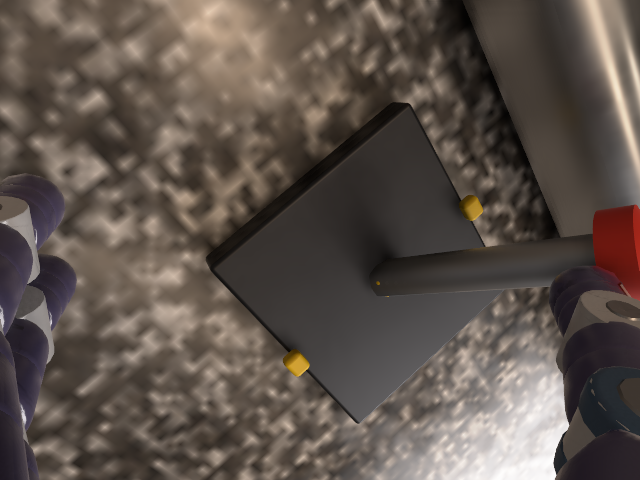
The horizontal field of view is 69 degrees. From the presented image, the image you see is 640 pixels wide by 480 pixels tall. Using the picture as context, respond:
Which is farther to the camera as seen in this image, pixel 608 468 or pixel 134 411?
pixel 134 411

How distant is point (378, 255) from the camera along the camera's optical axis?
7.63 inches

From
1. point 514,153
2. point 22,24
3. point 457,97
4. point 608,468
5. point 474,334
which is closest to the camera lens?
point 608,468

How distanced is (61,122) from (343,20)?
0.10 metres

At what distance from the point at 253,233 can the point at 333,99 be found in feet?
0.20

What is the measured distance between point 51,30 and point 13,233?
0.08 m

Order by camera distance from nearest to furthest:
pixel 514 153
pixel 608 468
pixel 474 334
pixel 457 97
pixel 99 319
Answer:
pixel 608 468
pixel 99 319
pixel 457 97
pixel 514 153
pixel 474 334

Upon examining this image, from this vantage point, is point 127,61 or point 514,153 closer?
point 127,61

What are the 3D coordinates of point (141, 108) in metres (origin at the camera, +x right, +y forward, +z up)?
(-0.060, 0.156, 0.045)

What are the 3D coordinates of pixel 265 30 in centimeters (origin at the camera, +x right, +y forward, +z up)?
(-1.9, 16.4, 7.4)

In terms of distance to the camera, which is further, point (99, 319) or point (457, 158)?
point (457, 158)

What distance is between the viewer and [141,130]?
158 millimetres

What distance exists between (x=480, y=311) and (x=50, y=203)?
0.620ft

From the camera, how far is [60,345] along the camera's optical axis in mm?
169

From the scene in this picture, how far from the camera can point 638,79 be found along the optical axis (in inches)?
6.23

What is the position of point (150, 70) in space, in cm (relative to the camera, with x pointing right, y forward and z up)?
(-5.7, 15.4, 5.7)

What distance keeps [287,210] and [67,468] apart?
13.5 centimetres

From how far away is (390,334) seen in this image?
0.685ft

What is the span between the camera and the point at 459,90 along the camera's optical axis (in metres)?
0.20

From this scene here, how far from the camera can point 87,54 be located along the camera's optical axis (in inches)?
5.75

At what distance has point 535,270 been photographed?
151mm

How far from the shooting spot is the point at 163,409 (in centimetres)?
19.2

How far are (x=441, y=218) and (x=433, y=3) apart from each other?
87 mm
